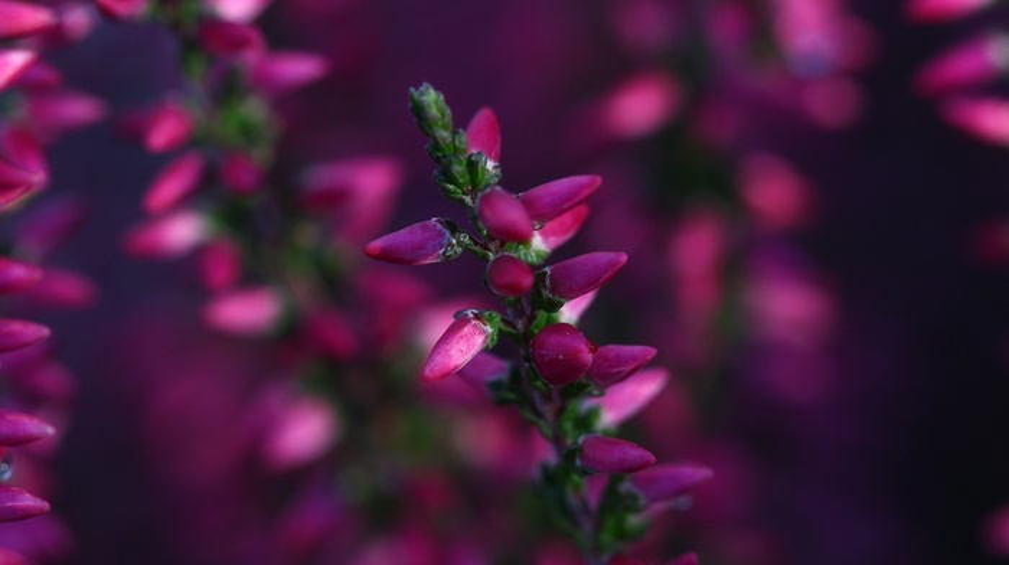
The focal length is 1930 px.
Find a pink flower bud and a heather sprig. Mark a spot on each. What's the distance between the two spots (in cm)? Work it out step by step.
Pink flower bud: pixel (415, 244), depth ≈ 8.5 cm
Heather sprig: pixel (538, 330), depth ≈ 8.7 cm
Gap in the image plane ≈ 0.7 cm
Depth gap = 8.7 − 8.5 = 0.2 cm
Distance = √(gap in the image plane² + depth gap²) = √(0.7² + 0.2²) = 0.7 cm
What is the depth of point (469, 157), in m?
0.08
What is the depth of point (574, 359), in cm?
8.4
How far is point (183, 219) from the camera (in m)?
0.11
